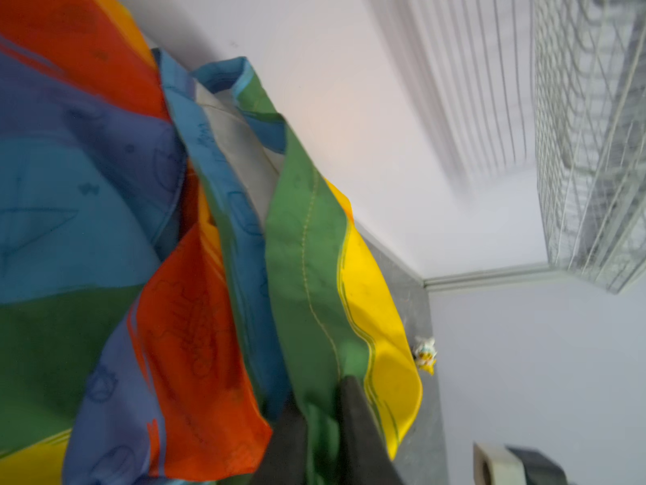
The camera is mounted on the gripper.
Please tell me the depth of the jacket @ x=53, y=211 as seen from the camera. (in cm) Around 10 centimetres
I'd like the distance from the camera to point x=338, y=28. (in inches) Around 10 inches
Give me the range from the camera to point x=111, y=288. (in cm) Around 11 centimetres
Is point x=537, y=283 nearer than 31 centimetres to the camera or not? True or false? False
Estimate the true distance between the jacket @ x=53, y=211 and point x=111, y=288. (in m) Around 0.03 metres
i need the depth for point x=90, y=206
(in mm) Around 110 millimetres
